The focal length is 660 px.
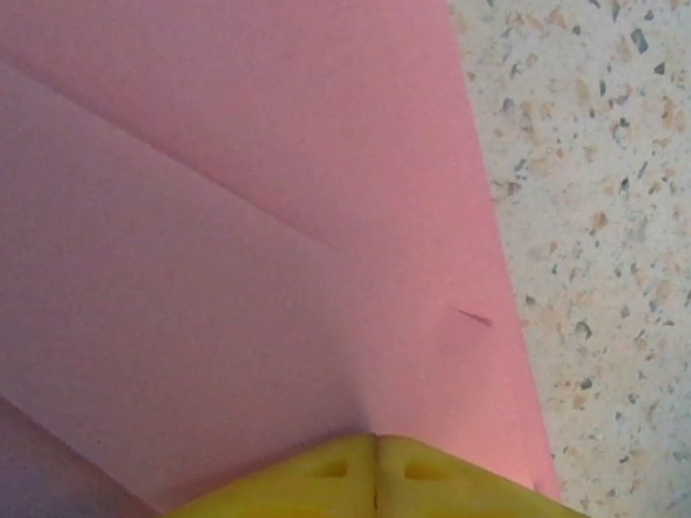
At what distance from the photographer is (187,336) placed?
77mm

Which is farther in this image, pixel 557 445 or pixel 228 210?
pixel 557 445

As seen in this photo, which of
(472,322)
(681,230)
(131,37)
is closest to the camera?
(131,37)

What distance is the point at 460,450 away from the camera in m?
0.103

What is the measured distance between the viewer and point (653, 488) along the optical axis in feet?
0.440

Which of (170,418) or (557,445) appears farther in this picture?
(557,445)

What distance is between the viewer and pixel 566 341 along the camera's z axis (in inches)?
4.47

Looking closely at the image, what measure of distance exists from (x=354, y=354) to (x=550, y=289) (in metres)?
0.040

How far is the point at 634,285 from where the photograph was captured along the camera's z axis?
4.76 inches

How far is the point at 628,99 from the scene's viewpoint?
0.369ft

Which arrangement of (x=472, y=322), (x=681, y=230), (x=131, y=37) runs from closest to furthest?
(x=131, y=37) < (x=472, y=322) < (x=681, y=230)

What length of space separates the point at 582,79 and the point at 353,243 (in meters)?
0.051

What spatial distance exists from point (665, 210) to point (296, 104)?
8.0cm

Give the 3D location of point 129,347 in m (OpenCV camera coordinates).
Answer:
(-0.024, 0.010, 0.074)

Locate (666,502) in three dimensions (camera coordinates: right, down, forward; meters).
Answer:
(0.068, 0.051, 0.137)

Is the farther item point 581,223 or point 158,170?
point 581,223

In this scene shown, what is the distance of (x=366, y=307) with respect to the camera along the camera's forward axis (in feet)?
0.294

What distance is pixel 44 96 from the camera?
0.065 m

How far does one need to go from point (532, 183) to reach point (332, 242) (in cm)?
3.8

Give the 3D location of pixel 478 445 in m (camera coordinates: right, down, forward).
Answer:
(0.021, 0.030, 0.105)

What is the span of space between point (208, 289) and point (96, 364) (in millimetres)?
15

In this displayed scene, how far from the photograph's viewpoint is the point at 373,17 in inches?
3.25
